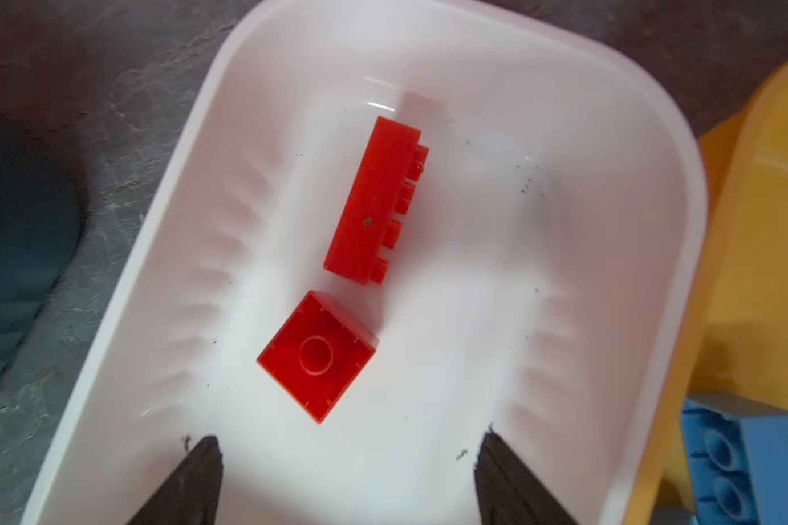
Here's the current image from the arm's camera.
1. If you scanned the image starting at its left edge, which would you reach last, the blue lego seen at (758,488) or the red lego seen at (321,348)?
The blue lego
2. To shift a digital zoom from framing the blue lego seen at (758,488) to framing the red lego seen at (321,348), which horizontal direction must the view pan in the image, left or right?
Left
